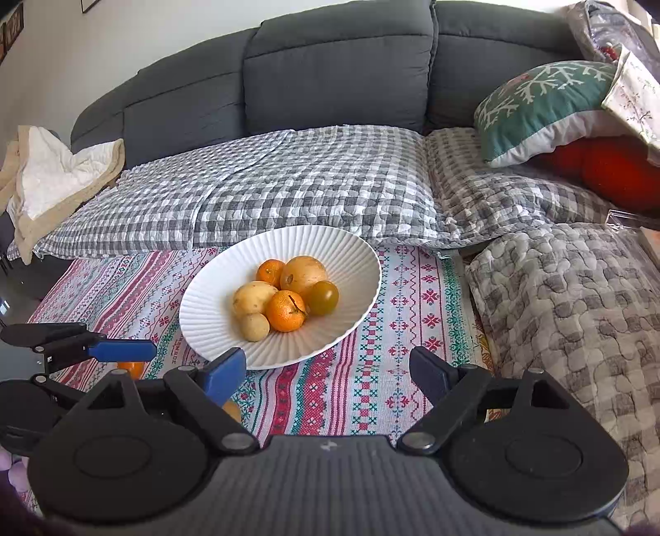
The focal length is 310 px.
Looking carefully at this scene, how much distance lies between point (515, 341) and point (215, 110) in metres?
1.033

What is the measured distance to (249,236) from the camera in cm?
42.7

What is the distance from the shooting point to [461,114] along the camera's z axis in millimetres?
651

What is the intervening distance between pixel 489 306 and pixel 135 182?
3.221ft

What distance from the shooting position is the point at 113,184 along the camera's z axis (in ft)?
2.878

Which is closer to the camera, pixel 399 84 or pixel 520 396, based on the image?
pixel 520 396

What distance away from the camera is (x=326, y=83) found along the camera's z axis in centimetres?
71.6

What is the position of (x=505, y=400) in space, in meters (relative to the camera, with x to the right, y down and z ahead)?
(0.053, 0.036, 0.076)

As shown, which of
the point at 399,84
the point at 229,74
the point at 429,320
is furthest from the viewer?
the point at 229,74

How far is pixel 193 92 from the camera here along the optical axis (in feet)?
2.812

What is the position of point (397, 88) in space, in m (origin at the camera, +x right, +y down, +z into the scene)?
(0.182, -0.500, 0.672)

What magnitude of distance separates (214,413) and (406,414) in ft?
0.599

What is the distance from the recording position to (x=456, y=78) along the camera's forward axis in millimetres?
618

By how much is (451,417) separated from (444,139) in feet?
2.324

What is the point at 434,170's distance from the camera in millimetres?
548

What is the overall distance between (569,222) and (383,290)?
26.5 centimetres

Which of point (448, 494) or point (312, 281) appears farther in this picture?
point (312, 281)

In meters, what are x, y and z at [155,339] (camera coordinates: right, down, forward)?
(-0.207, 0.072, 0.324)

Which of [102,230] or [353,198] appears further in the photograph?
[102,230]

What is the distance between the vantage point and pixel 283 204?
0.423 metres

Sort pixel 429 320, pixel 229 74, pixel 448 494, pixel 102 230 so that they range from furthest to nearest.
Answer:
pixel 229 74
pixel 102 230
pixel 429 320
pixel 448 494

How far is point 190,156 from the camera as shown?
32.12 inches

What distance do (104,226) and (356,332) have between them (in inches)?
23.03
